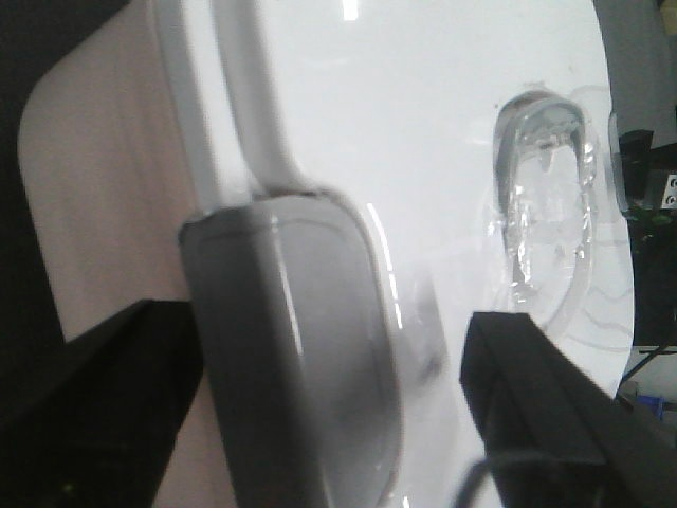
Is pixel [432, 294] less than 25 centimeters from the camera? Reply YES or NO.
YES
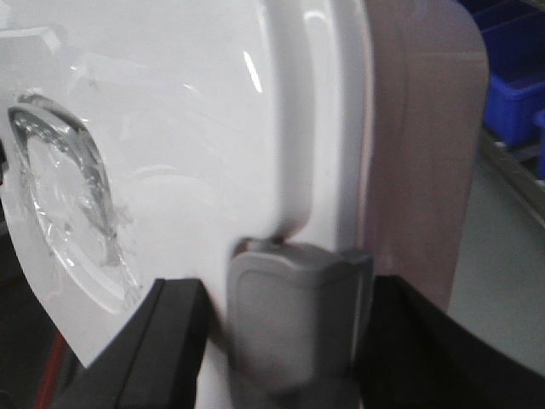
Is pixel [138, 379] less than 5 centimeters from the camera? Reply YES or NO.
NO
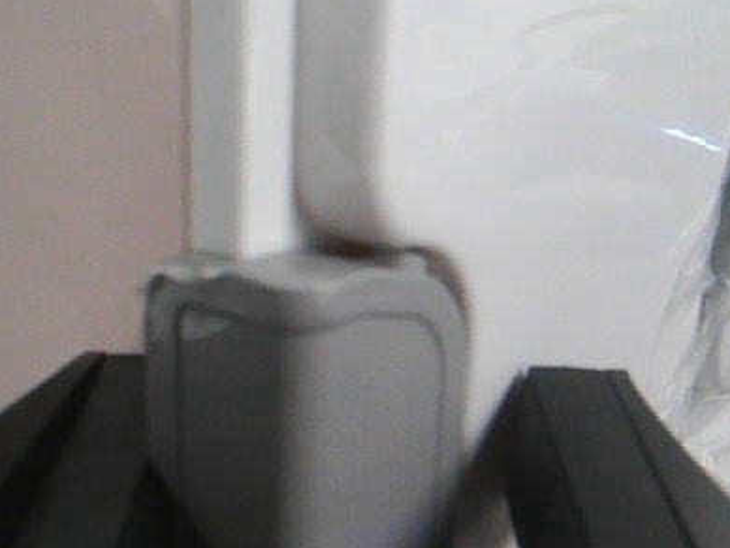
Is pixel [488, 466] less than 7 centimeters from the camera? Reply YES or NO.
NO
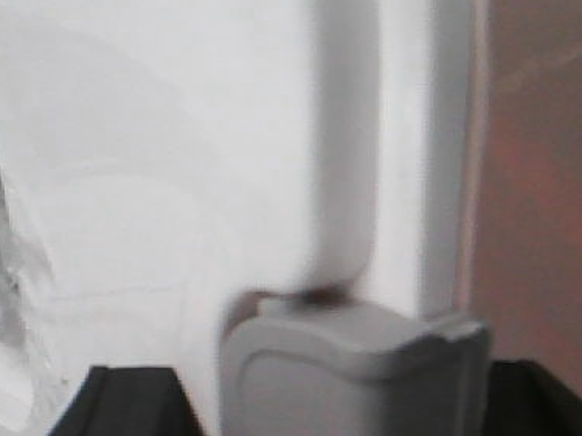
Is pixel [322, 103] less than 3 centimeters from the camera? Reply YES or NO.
NO
